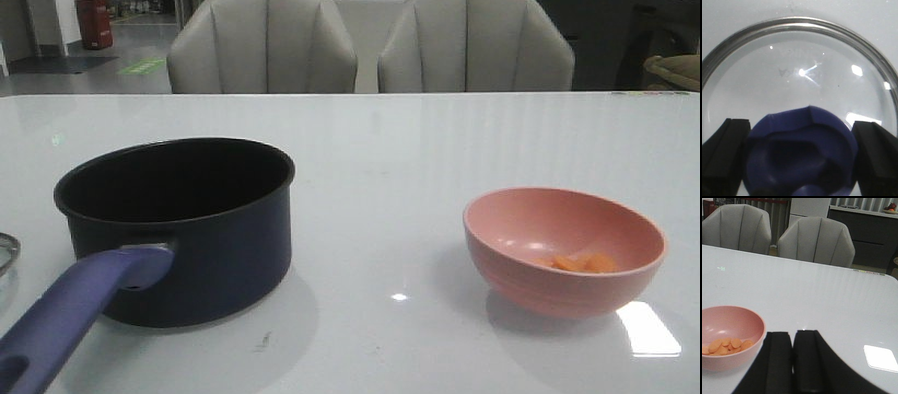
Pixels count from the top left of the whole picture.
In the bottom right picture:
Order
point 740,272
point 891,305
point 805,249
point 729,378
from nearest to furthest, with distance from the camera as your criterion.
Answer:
1. point 729,378
2. point 891,305
3. point 740,272
4. point 805,249

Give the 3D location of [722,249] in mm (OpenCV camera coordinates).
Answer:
(-350, -212, 894)

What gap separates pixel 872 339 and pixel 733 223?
119.5 cm

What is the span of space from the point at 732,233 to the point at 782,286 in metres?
0.888

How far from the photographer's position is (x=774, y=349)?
10.3 centimetres

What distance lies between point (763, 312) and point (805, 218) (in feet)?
3.139

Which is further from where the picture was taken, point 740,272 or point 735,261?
point 735,261

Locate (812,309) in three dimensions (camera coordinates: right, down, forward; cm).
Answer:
(3.3, 3.6, 53.0)

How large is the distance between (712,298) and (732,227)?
96.5 cm

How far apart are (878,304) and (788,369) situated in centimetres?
58.6

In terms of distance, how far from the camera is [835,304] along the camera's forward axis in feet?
1.888

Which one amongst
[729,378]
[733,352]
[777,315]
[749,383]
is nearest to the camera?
[749,383]

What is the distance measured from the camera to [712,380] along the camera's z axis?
295mm

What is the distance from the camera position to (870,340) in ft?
1.475

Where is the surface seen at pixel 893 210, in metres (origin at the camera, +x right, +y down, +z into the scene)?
(1.280, -1.173, 2.836)

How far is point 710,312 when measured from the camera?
360mm

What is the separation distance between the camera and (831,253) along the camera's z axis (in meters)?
1.269

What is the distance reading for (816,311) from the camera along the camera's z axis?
52.7cm

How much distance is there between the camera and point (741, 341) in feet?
1.166

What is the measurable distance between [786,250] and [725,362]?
1.028m

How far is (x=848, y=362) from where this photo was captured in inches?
14.79

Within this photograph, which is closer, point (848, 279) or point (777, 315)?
point (777, 315)

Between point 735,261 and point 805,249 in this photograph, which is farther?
point 805,249
